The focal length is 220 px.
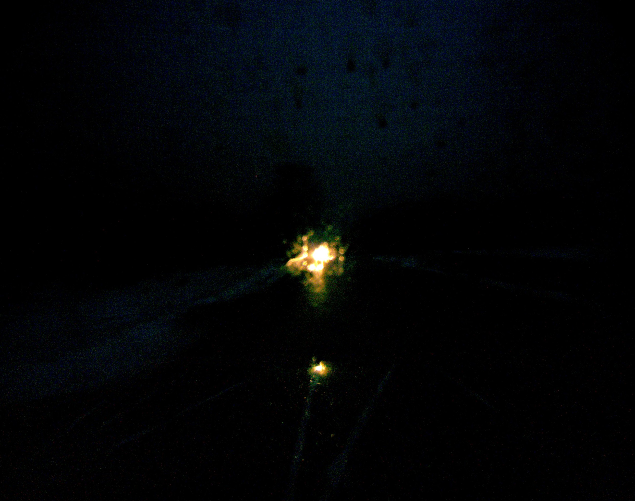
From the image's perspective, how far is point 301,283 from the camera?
1112cm

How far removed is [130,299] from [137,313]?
3872 mm

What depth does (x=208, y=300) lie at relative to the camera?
8.55 metres

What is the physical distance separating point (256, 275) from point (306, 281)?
6.42 metres

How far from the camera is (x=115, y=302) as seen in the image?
10264mm

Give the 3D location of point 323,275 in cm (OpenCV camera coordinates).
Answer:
(31, 141, 1421)

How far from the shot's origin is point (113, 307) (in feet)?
29.6

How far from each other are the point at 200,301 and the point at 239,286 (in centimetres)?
345

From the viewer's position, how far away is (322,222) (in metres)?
37.7

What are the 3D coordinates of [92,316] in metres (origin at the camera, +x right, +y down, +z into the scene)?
(-7.94, 2.21, 7.82)

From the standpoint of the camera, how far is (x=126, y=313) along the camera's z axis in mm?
7810

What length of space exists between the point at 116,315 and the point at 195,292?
3694 mm

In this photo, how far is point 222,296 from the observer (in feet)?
29.9

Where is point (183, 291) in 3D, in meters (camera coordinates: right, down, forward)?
(-7.21, 2.06, 11.85)

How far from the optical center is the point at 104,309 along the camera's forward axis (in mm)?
8747

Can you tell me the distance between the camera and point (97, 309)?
346 inches
